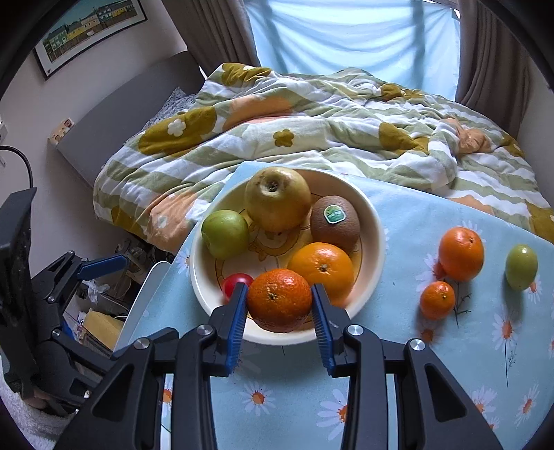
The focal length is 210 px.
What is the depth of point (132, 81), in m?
0.749
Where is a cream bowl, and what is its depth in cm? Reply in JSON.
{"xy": [376, 222], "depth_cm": 18.9}
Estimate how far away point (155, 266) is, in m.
0.218
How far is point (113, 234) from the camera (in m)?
0.961
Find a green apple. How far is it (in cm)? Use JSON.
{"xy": [225, 234], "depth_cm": 20.5}
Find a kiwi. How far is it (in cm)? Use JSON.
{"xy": [334, 220], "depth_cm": 19.1}
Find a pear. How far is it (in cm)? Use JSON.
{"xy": [277, 197], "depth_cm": 20.0}
